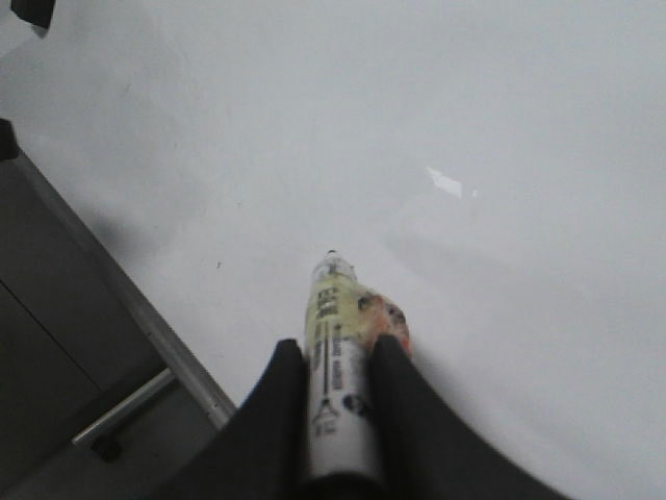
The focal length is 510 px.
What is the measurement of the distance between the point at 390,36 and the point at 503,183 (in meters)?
0.094

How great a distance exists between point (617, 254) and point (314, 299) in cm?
10.4

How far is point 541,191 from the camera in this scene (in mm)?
185

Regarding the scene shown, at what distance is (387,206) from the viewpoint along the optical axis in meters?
0.233

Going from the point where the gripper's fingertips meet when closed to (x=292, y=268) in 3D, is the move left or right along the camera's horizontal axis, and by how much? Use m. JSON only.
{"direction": "left", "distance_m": 0.025}

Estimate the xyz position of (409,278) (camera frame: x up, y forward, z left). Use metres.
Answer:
(-0.017, 0.223, -0.032)

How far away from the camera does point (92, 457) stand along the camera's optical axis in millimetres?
1243

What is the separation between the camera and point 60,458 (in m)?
1.252

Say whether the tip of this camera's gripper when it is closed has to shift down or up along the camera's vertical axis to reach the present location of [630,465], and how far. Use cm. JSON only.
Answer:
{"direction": "down", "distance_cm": 3.9}

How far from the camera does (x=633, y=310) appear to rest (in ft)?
0.537

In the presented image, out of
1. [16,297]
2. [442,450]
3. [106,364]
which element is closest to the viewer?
[442,450]

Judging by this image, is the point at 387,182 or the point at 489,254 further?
the point at 387,182

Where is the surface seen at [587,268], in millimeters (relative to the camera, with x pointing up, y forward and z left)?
(-10, 173, -85)

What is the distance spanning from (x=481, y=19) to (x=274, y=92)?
0.428ft

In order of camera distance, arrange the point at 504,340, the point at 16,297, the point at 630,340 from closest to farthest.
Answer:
the point at 630,340 → the point at 504,340 → the point at 16,297

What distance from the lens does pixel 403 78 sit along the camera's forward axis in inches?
9.12

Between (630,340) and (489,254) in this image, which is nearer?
(630,340)

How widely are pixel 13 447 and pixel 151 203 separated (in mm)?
1090

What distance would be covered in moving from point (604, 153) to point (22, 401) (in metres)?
1.271

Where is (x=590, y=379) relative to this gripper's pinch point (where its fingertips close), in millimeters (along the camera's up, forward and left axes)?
(-15, 54, -84)

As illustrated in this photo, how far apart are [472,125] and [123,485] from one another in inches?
50.39

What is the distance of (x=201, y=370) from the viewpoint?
32.5cm

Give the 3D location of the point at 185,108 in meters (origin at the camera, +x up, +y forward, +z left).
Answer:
(0.092, 0.360, 0.107)

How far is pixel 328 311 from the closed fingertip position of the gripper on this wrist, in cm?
1.5

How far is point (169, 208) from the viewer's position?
1.201 feet

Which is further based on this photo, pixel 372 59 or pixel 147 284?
pixel 147 284

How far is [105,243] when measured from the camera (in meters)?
0.428
